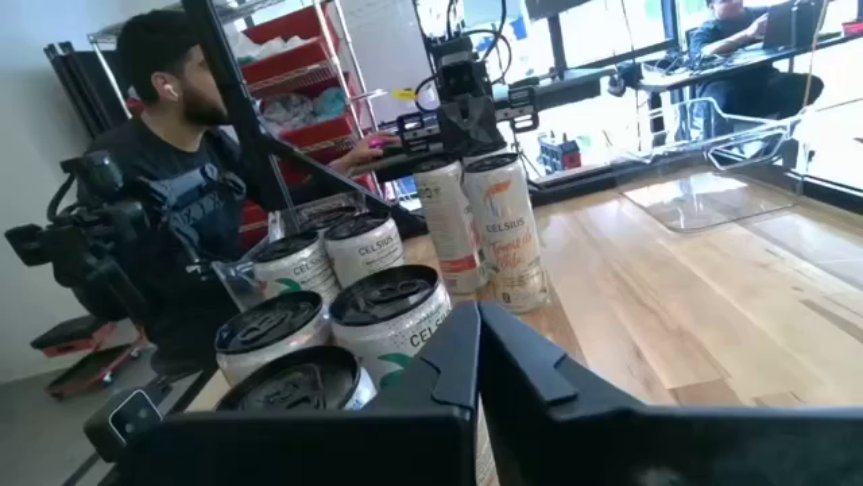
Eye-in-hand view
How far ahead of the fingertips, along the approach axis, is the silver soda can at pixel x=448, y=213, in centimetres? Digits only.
37.5
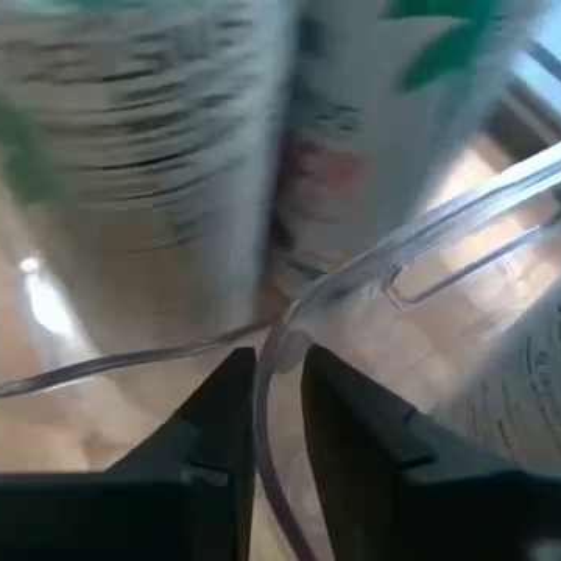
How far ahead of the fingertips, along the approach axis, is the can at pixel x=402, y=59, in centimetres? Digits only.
1.5
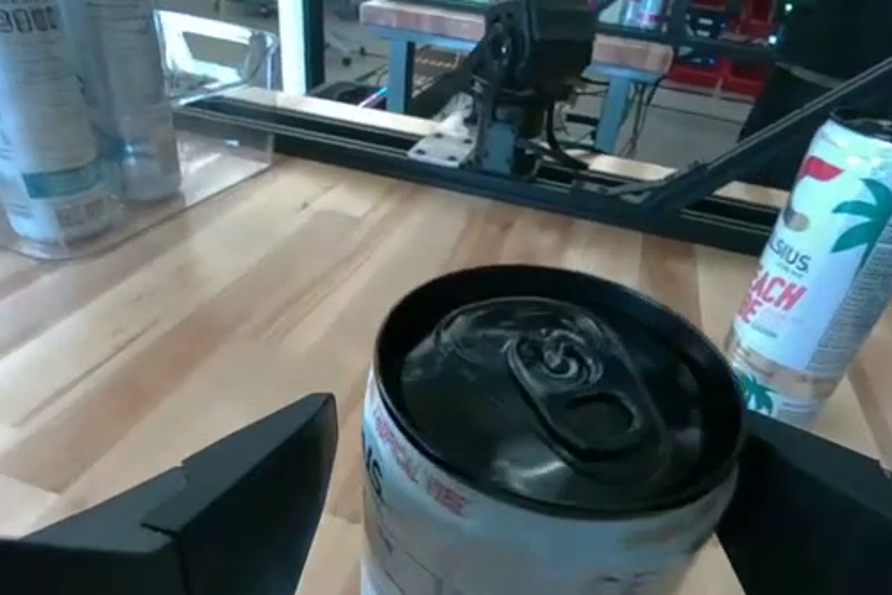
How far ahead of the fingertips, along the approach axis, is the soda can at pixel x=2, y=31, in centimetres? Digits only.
24.3
